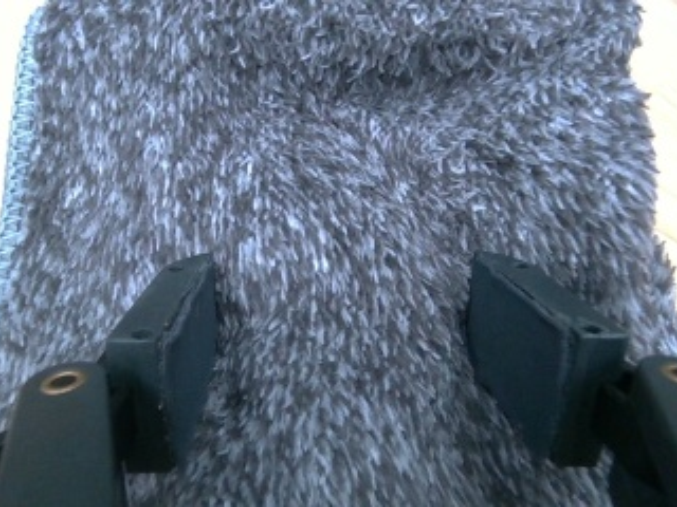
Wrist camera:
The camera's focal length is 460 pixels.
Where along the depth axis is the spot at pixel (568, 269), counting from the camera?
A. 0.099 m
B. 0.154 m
A
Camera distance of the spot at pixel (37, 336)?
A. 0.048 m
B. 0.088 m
B
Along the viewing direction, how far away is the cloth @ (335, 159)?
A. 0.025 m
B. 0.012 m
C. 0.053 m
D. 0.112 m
D
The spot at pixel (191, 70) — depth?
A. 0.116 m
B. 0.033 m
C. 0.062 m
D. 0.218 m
A
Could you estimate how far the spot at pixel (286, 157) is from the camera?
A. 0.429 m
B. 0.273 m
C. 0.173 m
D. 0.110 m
D
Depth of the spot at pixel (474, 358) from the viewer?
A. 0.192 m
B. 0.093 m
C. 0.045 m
B
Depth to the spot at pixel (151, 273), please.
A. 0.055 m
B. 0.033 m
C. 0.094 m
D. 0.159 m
C
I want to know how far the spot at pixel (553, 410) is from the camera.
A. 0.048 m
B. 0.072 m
B
